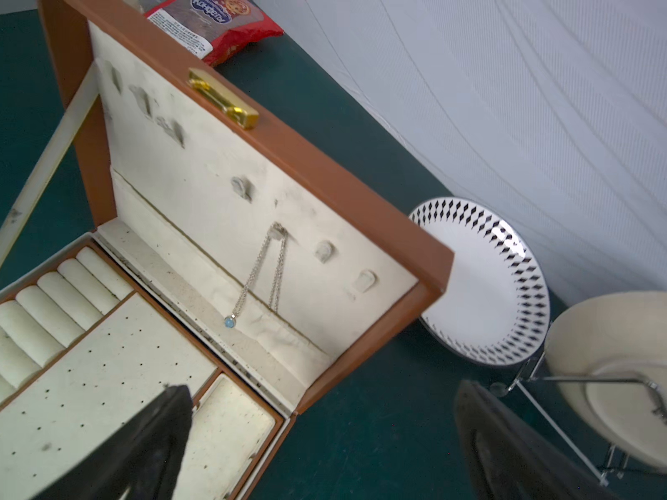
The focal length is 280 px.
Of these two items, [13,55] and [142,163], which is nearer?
[142,163]

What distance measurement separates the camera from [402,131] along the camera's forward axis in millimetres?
503

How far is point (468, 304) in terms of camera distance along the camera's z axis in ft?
1.272

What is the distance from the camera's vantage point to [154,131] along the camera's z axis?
6.72 inches

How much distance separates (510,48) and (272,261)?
1.253 feet

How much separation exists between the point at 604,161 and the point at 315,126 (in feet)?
1.256

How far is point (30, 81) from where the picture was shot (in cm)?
34.9

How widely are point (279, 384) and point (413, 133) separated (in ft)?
1.411

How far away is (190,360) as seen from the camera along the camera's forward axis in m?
0.218

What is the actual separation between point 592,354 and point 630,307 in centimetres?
5.4

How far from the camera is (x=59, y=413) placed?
0.181 metres

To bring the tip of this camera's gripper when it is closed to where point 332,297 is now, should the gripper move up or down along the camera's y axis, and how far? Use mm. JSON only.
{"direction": "up", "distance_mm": 21}

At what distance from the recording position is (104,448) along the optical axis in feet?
0.208

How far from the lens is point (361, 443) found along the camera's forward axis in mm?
283

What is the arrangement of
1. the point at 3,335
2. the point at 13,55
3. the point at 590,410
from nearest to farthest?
the point at 3,335, the point at 590,410, the point at 13,55

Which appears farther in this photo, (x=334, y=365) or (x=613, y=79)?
(x=613, y=79)

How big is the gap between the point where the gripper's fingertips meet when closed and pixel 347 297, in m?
0.077

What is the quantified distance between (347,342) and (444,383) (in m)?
0.211

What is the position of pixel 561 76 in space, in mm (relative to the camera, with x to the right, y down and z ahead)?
(261, -187, 331)

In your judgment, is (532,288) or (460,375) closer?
(460,375)

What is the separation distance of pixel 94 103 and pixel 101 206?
0.287 feet

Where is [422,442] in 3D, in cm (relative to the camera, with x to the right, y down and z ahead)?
(9.1, 18.6, 30.0)

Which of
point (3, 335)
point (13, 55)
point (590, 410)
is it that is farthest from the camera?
point (13, 55)

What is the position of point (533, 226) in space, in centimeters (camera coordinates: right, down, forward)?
(30.1, -3.4, 43.9)

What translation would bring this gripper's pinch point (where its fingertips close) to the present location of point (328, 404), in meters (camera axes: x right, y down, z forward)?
(-0.002, 0.098, 0.192)

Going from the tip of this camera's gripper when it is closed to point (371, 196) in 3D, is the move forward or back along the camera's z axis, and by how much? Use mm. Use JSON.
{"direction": "forward", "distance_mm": 37}

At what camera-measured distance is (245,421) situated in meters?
0.216
